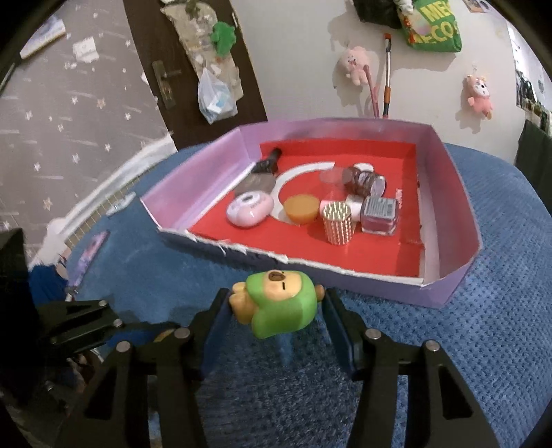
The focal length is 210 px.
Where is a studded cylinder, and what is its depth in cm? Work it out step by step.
Pixel: (337, 224)
Edges: (333, 201), (342, 245)
Apparent size = sqrt((342 - 333)^2 + (245 - 201)^2) = 45 px
Physical size: about 4.0 cm
Depth = focal length * physical size / apparent size = 210 * 4.0 / 45 = 18.7 cm
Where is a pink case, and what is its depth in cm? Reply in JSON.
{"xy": [249, 214], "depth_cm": 21.9}
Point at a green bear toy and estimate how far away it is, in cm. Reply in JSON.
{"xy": [279, 307], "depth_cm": 10.2}
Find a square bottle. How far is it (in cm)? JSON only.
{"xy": [380, 215], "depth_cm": 16.9}
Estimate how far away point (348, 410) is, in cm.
9.3
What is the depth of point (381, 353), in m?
0.061
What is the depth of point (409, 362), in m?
0.059
